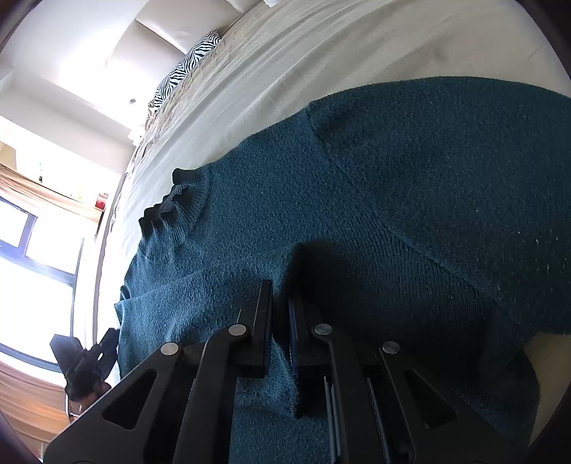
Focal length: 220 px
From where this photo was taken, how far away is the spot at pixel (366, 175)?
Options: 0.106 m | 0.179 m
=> 0.106 m
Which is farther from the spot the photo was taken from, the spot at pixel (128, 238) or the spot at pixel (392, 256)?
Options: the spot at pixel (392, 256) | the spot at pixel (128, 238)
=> the spot at pixel (128, 238)
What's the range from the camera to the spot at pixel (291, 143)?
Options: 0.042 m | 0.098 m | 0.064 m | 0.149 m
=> 0.149 m
